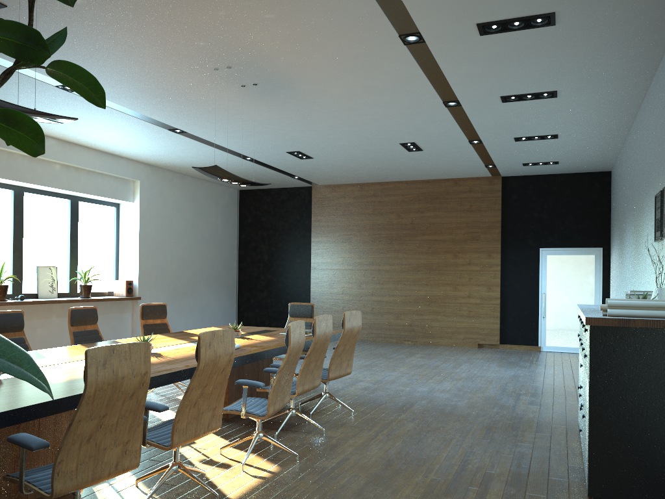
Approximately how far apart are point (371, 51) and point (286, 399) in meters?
3.45

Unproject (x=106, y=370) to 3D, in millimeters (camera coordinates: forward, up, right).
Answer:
(2849, -468, -1118)

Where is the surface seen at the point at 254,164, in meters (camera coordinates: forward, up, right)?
(11.40, 2.22, -1.55)

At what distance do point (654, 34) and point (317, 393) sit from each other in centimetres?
527

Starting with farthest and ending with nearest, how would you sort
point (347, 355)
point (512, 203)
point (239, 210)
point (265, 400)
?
1. point (239, 210)
2. point (512, 203)
3. point (347, 355)
4. point (265, 400)

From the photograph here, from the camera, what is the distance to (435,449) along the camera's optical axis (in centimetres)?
497

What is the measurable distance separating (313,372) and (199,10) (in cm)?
336

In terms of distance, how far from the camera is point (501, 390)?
7.72 metres

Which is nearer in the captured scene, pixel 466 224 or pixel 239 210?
pixel 466 224

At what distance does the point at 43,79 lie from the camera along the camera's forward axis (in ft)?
21.8

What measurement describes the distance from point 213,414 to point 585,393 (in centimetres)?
278

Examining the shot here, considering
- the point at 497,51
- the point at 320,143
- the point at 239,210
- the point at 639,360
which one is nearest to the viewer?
the point at 639,360

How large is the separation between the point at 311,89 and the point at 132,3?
2.52 metres

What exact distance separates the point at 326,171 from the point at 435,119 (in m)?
4.31

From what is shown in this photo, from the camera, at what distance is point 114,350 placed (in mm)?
2894

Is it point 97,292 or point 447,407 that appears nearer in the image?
point 447,407

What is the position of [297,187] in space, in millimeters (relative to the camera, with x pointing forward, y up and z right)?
(14212, 2189, -874)

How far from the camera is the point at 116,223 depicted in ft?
37.7

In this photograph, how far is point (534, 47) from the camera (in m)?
5.53

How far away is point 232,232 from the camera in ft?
47.8

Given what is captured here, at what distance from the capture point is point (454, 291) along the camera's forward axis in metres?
12.7

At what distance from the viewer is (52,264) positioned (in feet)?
33.1

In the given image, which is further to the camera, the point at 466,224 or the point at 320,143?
the point at 466,224
